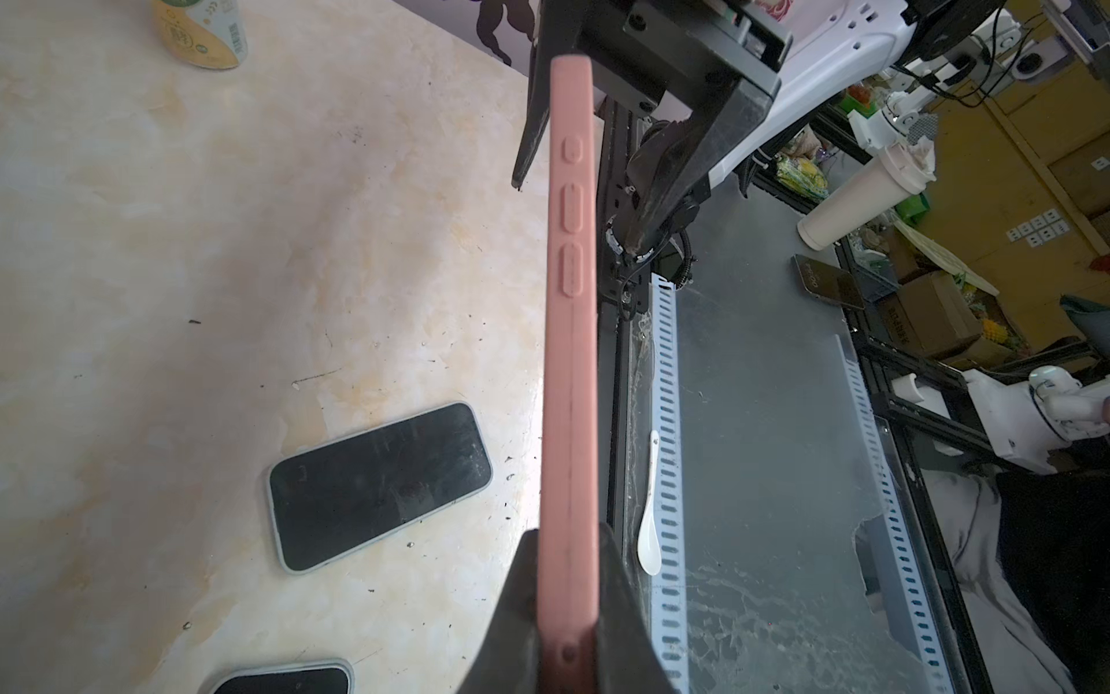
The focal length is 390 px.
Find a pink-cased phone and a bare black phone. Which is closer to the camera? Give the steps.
Pink-cased phone: at (568, 475), depth ~ 7.2 cm
Bare black phone: at (364, 485), depth ~ 28.6 cm
Comparison: 7.2 < 28.6
Closer to the camera: pink-cased phone
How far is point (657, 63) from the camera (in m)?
0.19
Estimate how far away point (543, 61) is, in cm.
16.2
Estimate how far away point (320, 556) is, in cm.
25.9
